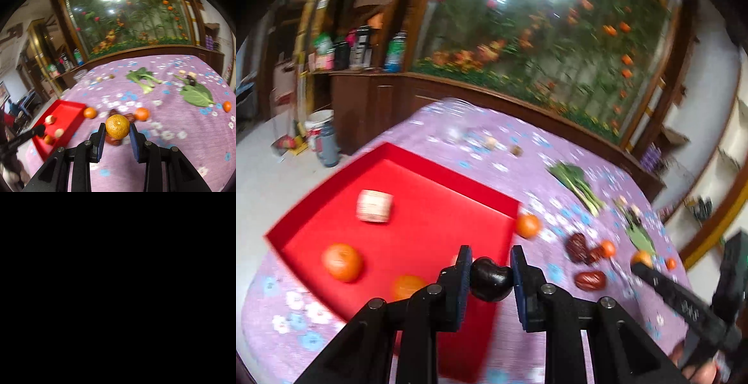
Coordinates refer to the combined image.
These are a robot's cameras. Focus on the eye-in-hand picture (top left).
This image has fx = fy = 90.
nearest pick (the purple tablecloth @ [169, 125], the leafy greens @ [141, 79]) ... the purple tablecloth
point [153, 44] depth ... 39.5 inches
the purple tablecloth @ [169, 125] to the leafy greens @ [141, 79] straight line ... 8.9 inches
